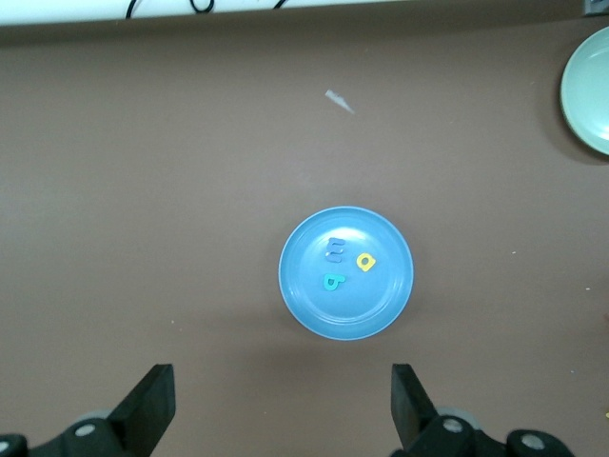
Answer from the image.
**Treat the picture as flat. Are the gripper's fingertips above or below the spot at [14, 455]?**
above

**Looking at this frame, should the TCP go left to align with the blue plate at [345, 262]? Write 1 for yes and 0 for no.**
0

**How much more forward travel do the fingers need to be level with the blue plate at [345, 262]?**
396 millimeters

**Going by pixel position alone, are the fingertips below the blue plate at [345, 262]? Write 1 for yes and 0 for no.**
1

